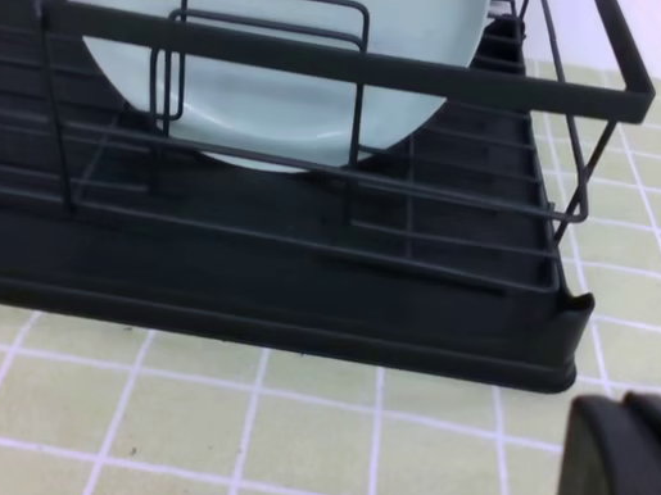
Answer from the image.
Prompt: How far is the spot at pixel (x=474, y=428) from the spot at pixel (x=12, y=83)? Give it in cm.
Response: It comes to 29.3 centimetres.

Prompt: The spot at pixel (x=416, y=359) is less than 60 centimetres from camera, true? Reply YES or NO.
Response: YES

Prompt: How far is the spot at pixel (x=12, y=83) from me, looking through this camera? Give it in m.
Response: 0.411 metres from the camera.

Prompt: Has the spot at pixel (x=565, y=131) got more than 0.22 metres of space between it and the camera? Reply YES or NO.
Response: YES

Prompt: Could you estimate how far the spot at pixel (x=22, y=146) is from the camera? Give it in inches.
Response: 14.8 inches from the camera.

